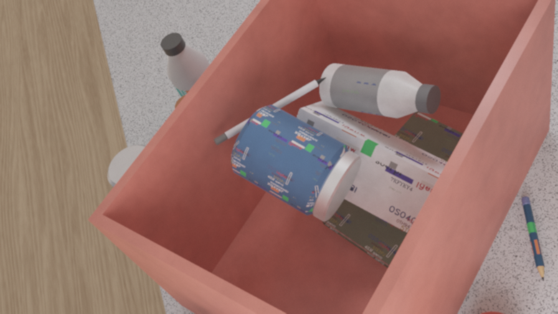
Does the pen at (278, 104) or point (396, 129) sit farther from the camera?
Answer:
point (396, 129)
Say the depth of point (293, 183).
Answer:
about 24.8 inches
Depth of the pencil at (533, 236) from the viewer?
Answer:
about 27.5 inches
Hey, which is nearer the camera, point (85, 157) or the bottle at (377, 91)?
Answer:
the bottle at (377, 91)
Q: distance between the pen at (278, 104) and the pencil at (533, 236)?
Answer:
about 12.4 inches
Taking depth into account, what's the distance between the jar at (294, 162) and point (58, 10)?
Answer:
about 93.6 inches
